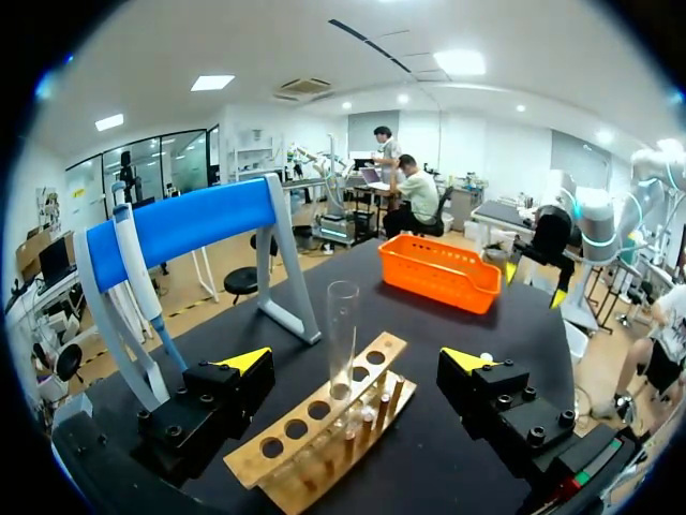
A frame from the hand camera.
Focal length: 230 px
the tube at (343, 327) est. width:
0.8 inches
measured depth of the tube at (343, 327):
5.8 inches
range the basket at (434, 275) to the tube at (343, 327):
14.2 inches
